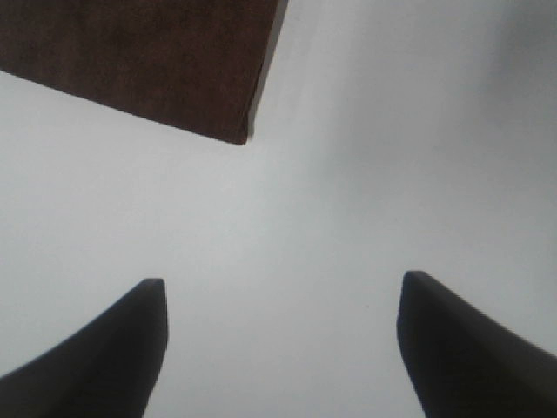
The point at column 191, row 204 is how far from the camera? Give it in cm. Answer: approx. 25.4cm
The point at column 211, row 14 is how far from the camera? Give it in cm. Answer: approx. 21.4cm
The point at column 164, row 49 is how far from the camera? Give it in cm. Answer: approx. 22.3cm
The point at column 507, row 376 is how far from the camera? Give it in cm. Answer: approx. 7.1cm
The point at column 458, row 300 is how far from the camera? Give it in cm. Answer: approx. 10.0cm
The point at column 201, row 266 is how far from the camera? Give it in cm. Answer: approx. 26.3cm
